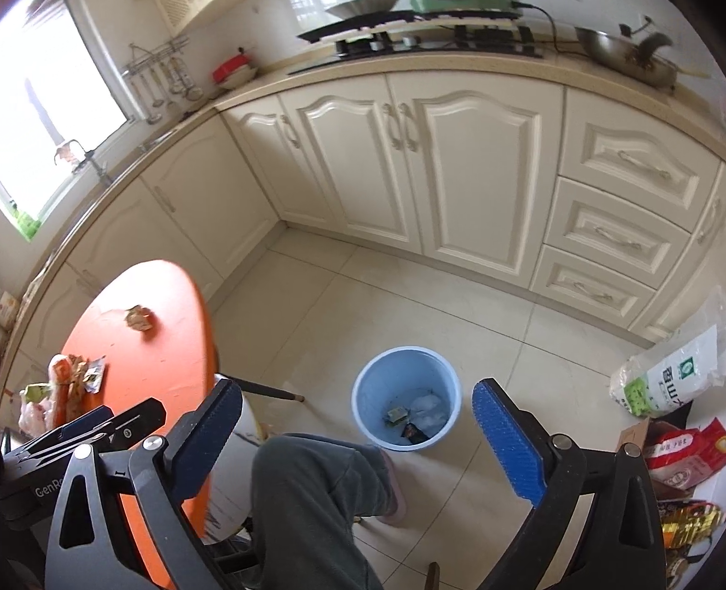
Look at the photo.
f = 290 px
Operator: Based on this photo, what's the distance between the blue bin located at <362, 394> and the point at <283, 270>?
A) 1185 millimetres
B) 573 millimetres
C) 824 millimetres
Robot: C)
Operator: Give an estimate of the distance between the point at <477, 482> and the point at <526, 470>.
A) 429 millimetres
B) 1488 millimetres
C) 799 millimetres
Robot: C)
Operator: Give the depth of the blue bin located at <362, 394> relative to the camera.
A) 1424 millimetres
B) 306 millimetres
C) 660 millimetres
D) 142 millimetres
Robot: C)
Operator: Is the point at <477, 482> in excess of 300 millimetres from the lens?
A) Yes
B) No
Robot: A)
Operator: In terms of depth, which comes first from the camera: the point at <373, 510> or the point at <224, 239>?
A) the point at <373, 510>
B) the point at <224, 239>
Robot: A)
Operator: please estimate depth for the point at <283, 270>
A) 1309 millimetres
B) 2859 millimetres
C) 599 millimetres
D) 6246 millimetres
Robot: A)
